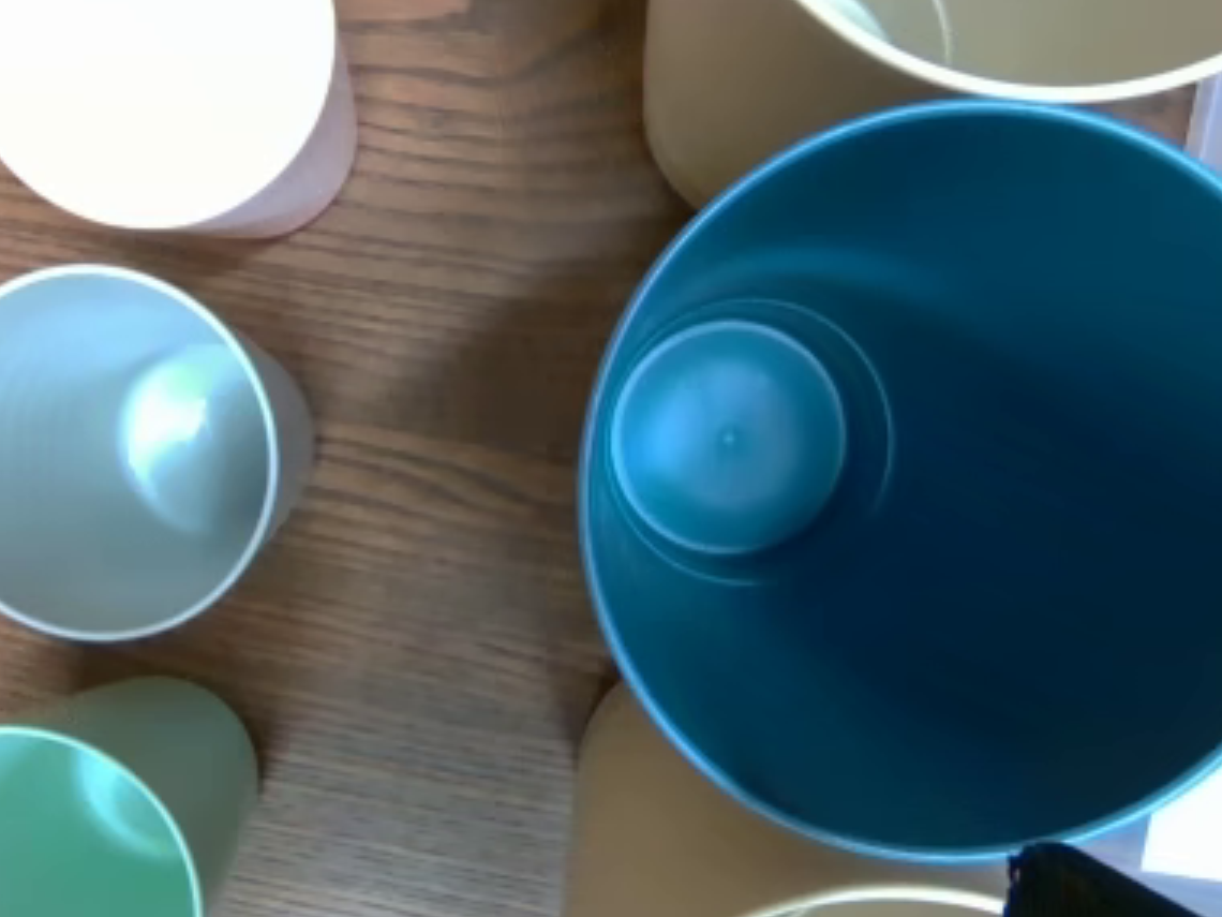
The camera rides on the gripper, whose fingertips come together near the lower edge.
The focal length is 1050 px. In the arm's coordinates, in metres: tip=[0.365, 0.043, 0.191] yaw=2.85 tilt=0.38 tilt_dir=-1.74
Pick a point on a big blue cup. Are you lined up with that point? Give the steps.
Big blue cup: at (969, 452)
Spot straight below the gripper: (529, 574)
Gap right in the image ≈ 0.090 m
Gap up in the image ≈ 0.037 m
Image right, in the arm's axes = (cos(yaw), sin(yaw)) = (cos(2.85), sin(2.85)) = (-0.958, 0.287)
Image up, in the arm's axes = (-sin(yaw), cos(yaw)) = (-0.287, -0.958)
Move = gap right × image right + gap up × image up = 0.090 × (-0.958, 0.287) + 0.037 × (-0.287, -0.958) = (-0.097, -0.010) m
New position = tip + move = (0.365, 0.043) + (-0.097, -0.010) = (0.268, 0.033) m
Distance to move = √((-0.097)² + (-0.010)²) = 0.098 m
Lined up (within 0.02 m)? 0.098 ≥ 0.02, so no
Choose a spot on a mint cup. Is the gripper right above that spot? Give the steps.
Mint cup: at (98, 796)
Spot straight below the gripper: (529, 574)
Gap right in the image ≈ -0.125 m
Gap up in the image ≈ -0.068 m
Image right, in the arm's axes = (cos(yaw), sin(yaw)) = (cos(2.85), sin(2.85)) = (-0.958, 0.287)
Image up, in the arm's axes = (-sin(yaw), cos(yaw)) = (-0.287, -0.958)
Move = gap right × image right + gap up × image up = -0.125 × (-0.958, 0.287) + (-0.068) × (-0.287, -0.958) = (0.139, 0.029) m
New position = tip + move = (0.365, 0.043) + (0.139, 0.029) = (0.504, 0.072) m
Distance to move = √(0.139² + 0.029²) = 0.142 m
Lined up (within 0.02 m)? 0.142 ≥ 0.02, so no
